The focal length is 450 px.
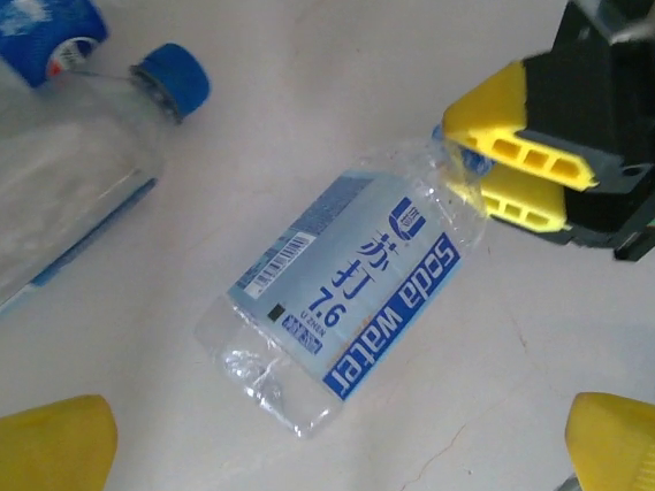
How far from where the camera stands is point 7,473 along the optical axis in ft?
0.22

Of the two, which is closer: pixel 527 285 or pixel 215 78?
pixel 215 78

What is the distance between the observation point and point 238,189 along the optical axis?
0.25 m

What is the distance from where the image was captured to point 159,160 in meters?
0.19

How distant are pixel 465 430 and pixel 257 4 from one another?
11.88 inches

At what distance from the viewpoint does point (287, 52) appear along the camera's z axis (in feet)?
0.88

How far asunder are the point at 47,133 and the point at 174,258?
0.268 feet

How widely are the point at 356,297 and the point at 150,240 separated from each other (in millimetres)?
122

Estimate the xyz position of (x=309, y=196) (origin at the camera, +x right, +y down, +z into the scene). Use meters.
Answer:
(-0.011, -0.029, 0.268)

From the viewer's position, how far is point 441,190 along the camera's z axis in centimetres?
18.0

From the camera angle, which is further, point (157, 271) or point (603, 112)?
point (157, 271)

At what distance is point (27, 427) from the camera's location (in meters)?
0.08

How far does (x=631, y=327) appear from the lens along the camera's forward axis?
1.291ft

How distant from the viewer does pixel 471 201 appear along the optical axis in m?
0.19

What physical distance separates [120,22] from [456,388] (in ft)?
0.97

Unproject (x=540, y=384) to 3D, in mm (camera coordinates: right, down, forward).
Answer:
(162, 106, 339)

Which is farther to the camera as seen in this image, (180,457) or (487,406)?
(487,406)
